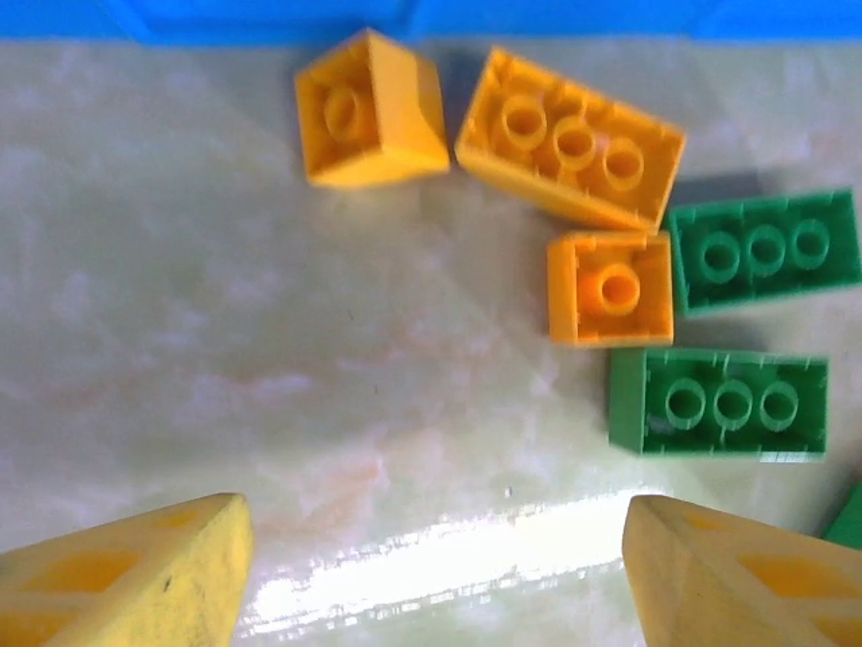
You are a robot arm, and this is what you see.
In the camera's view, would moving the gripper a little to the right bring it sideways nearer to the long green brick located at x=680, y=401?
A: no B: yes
B

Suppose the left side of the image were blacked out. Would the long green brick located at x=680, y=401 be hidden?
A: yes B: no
B

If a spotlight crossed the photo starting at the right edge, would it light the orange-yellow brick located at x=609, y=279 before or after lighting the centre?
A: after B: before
B

